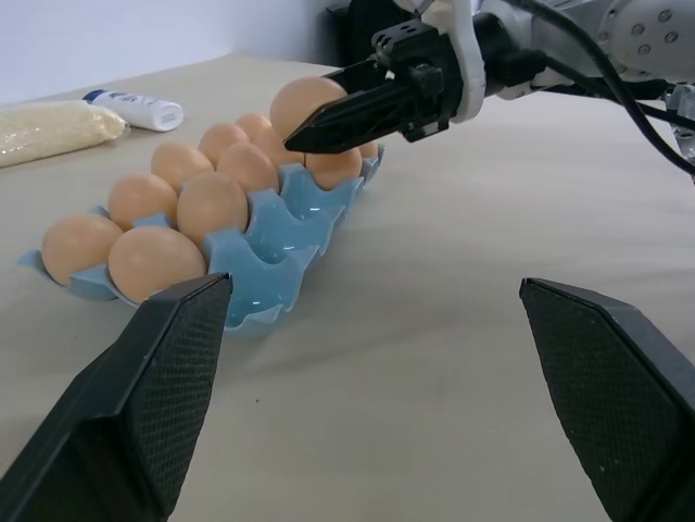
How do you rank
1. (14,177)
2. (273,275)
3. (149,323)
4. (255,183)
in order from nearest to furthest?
(149,323) → (273,275) → (255,183) → (14,177)

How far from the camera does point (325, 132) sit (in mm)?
226

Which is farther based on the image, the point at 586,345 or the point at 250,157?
the point at 250,157

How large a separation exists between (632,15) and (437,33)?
106mm

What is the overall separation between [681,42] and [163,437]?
0.29 metres

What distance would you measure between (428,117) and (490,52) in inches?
2.09

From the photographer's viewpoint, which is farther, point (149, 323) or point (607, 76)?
point (607, 76)

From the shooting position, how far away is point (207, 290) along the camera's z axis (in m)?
0.09

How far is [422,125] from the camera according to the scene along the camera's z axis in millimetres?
238

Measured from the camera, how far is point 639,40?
0.23 meters

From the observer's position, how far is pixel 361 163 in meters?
0.30

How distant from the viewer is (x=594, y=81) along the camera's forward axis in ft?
0.80

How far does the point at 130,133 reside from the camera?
48.2 centimetres

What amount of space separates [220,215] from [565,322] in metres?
0.19

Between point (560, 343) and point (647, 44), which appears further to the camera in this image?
point (647, 44)

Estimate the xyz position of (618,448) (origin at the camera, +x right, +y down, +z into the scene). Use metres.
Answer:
(0.044, 0.030, 0.068)

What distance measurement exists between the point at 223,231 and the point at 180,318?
0.15 metres

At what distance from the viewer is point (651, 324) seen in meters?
0.07

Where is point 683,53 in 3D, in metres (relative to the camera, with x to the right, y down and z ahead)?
(0.178, -0.111, 0.222)

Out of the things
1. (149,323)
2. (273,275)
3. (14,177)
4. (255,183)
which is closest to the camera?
(149,323)

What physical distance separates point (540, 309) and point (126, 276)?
169 mm

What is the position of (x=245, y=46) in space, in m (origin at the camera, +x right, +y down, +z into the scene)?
(-0.221, -0.477, 0.932)

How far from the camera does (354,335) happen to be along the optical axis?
0.21 m
